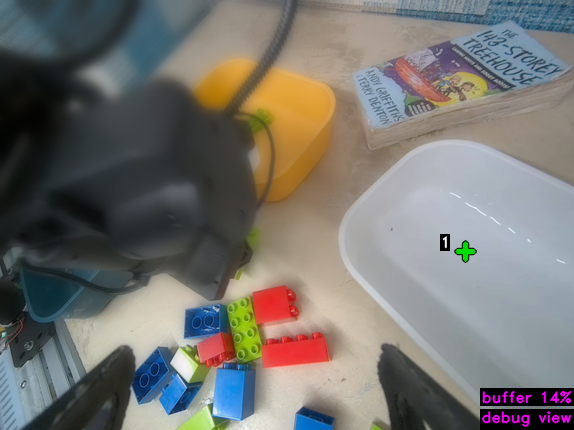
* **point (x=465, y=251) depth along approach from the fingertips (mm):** 156
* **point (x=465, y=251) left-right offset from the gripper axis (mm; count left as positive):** -211
